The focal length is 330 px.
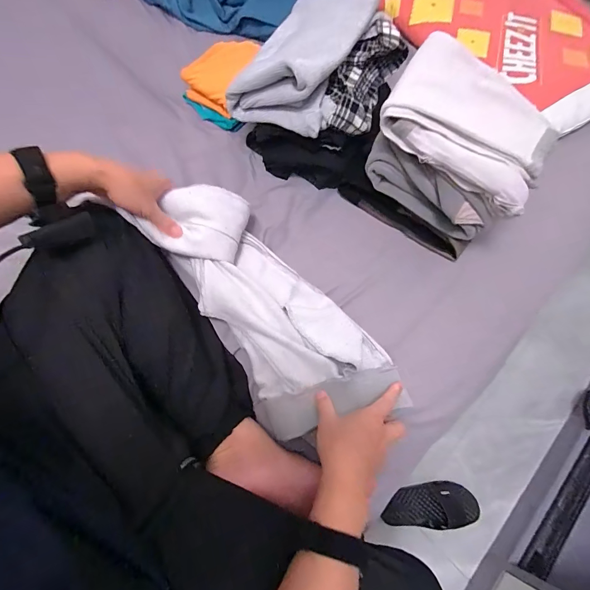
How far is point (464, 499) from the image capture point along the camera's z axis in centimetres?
85.7

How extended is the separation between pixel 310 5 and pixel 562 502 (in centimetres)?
118.9

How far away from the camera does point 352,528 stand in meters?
0.306

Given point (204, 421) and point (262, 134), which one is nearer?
point (204, 421)

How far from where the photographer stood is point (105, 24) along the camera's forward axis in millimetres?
854

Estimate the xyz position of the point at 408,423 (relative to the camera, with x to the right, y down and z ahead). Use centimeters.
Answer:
(16.2, 18.3, 47.2)

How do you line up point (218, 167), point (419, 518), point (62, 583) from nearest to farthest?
point (62, 583), point (218, 167), point (419, 518)

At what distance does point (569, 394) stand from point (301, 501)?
0.966 metres

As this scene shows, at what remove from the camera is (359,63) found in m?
0.542

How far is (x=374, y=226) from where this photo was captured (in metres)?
0.591

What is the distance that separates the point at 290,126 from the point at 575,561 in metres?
1.039

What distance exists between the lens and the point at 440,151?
444 mm

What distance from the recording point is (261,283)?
505 millimetres

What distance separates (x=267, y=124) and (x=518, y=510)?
105.5 cm

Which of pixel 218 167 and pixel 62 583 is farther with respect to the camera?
pixel 218 167

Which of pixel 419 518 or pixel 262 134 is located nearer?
pixel 262 134

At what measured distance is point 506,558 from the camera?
748mm

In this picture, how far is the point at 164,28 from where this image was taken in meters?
0.817

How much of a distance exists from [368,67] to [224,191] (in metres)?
0.319

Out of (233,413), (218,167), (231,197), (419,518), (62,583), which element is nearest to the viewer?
(62,583)

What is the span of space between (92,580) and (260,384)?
0.248m

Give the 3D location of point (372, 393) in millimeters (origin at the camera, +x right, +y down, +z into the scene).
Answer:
(108, 138, 465)

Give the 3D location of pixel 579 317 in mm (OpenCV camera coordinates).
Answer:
(914, 71, 1065)
